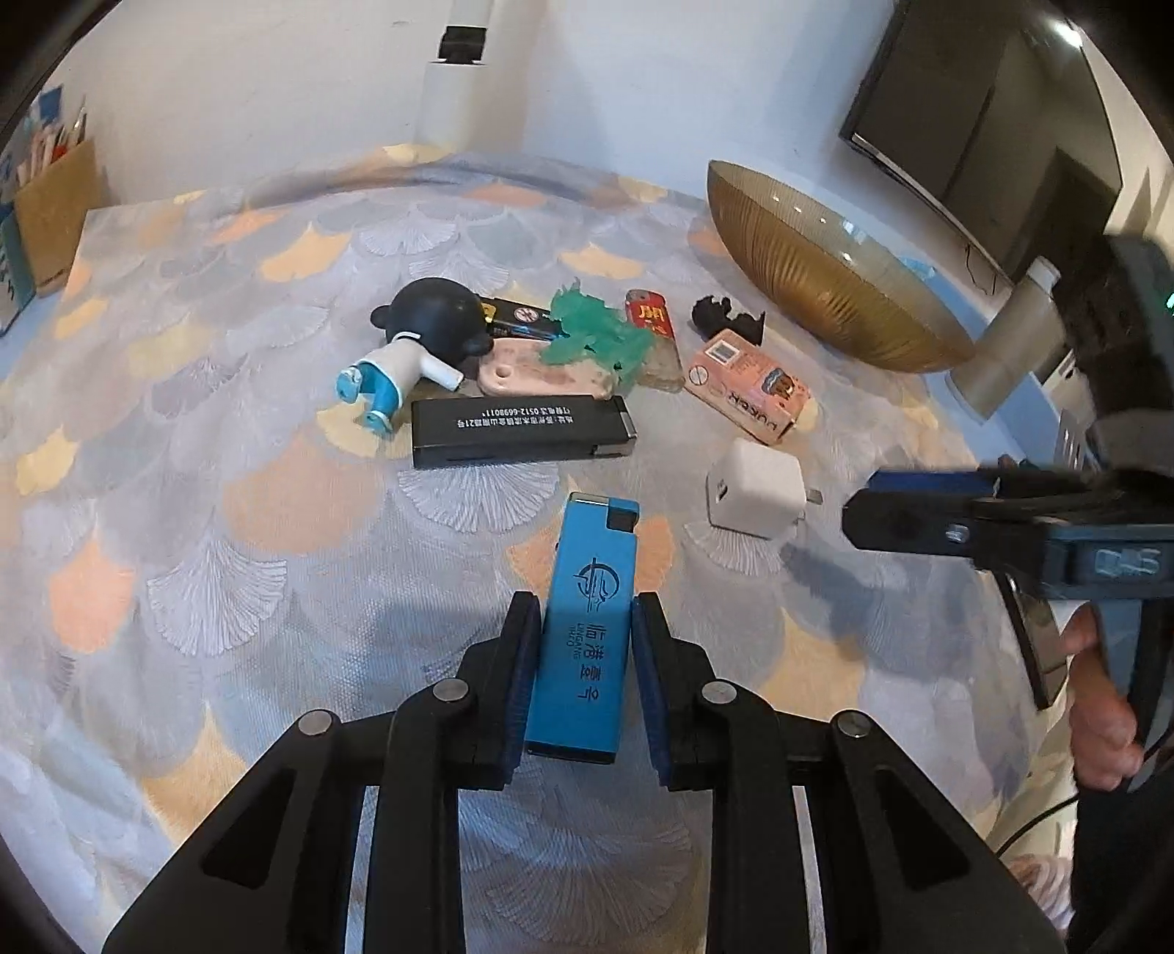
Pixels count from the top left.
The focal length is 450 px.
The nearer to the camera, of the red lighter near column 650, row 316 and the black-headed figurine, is the black-headed figurine.
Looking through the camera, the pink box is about 0.192 m away.
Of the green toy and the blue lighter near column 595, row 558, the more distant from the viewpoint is the green toy.
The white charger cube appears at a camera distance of 0.151 m.
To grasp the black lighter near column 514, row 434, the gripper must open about 0.024 m.
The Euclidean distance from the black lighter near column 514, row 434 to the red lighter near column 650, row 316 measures 0.117 m.
